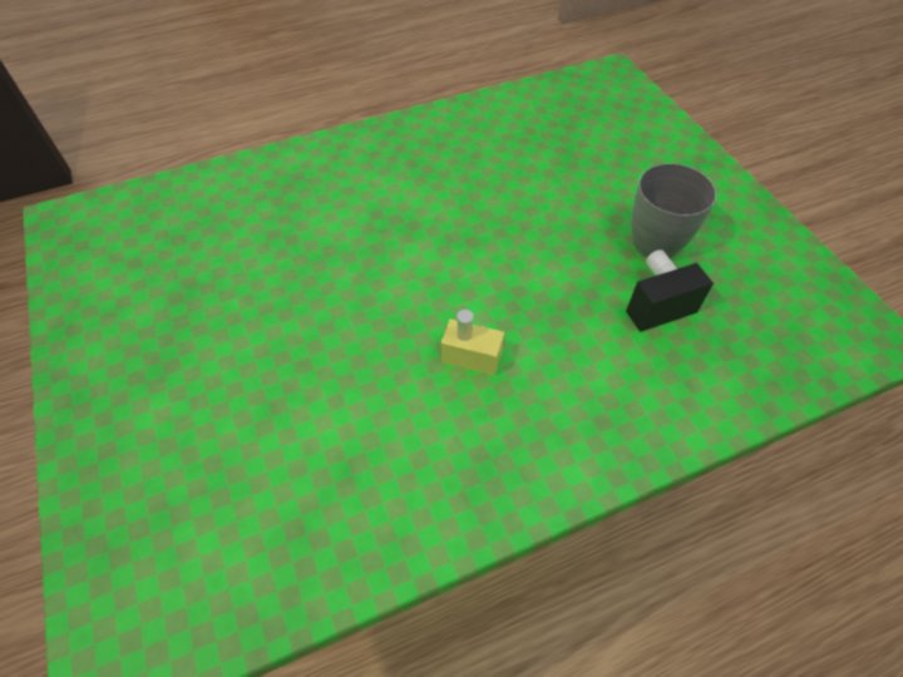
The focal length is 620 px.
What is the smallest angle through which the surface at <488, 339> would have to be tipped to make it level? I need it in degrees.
0
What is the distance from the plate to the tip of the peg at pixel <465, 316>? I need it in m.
0.035
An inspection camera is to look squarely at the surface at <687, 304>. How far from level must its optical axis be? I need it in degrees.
0
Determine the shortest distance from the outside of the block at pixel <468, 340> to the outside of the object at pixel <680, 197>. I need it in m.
0.230
